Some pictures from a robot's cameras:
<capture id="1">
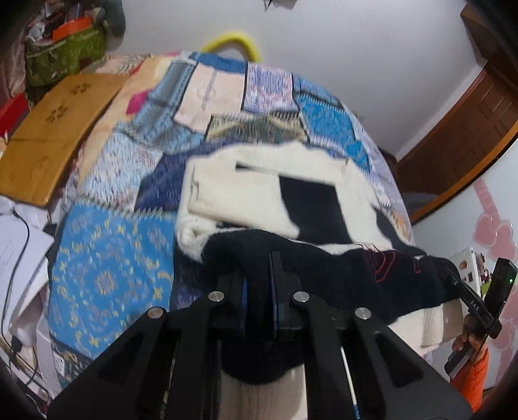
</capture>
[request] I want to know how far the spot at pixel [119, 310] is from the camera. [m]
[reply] approx. 0.161 m
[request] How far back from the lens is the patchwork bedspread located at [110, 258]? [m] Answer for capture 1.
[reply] approx. 0.196 m
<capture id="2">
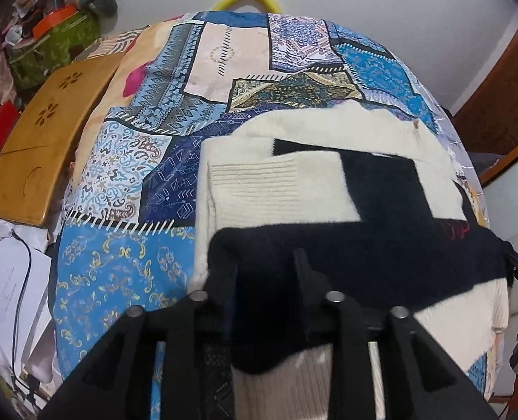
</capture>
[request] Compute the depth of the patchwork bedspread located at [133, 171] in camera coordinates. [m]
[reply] approx. 0.224 m
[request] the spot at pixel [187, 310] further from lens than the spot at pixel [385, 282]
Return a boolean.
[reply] false
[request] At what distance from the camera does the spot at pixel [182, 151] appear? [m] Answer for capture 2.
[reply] approx. 0.229 m
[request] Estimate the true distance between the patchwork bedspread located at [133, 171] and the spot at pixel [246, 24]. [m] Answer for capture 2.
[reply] approx. 0.513 m
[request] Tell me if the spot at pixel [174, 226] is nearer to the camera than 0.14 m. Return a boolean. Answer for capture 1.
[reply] false
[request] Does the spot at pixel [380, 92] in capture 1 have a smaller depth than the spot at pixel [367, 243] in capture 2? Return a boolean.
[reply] false
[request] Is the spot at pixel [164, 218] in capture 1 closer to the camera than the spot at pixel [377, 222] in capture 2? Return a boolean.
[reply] false
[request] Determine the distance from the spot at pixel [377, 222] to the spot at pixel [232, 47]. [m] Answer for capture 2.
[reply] approx. 0.474 m
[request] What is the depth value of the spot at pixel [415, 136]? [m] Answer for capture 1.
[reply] approx. 1.699 m
